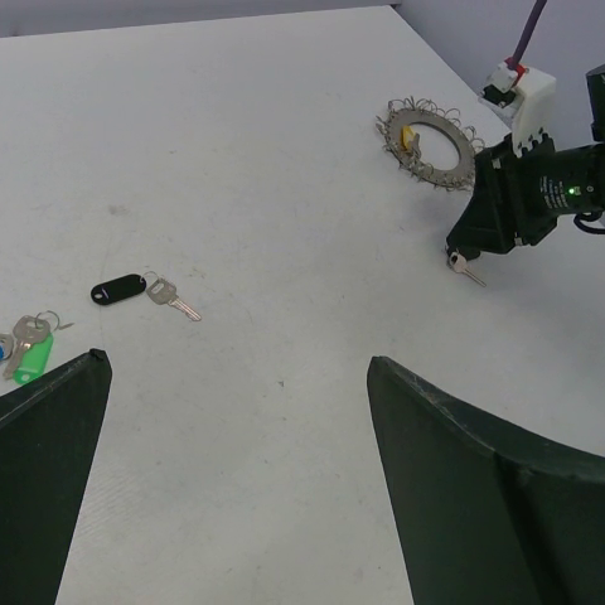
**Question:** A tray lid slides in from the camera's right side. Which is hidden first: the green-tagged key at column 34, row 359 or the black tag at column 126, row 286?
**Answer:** the black tag

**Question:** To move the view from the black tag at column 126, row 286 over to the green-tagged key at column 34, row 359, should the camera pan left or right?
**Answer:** left

